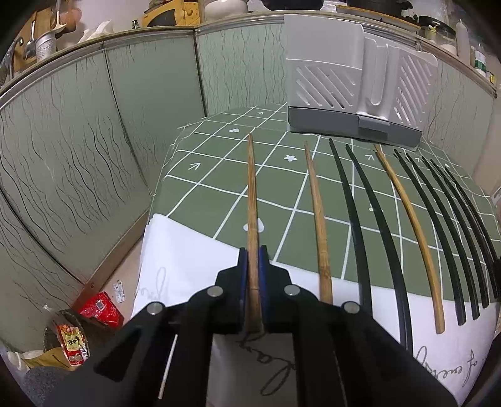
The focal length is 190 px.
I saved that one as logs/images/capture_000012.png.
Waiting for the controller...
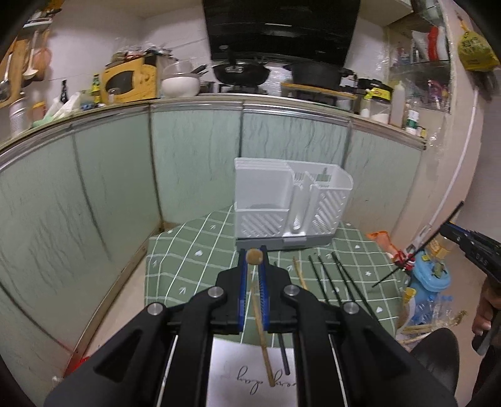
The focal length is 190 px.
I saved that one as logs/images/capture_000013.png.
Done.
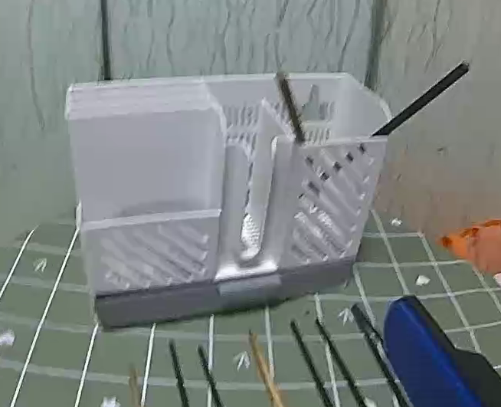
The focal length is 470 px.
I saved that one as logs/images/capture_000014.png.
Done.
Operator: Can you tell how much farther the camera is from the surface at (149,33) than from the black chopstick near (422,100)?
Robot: approximately 38.9 cm
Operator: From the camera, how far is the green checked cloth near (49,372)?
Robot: approximately 32.8 cm
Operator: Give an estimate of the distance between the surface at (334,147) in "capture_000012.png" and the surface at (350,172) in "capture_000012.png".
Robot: approximately 5.9 cm
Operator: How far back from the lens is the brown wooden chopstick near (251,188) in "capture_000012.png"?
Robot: approximately 17.6 cm
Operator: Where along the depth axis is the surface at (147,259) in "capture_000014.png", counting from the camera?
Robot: approximately 35.1 cm
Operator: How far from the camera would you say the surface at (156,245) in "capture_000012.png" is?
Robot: approximately 13.8 cm
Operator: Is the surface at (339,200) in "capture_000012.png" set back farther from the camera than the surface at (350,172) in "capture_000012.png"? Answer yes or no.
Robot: no
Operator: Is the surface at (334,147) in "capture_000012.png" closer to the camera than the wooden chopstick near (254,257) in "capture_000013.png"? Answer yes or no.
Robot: no
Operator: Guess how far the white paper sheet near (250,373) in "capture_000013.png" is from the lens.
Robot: approximately 19.9 cm
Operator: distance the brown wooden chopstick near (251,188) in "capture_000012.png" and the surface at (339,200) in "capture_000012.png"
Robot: approximately 8.0 cm
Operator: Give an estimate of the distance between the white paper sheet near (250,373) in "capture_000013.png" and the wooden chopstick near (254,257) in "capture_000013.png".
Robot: approximately 21.4 cm
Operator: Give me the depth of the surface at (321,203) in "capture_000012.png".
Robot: approximately 15.8 cm
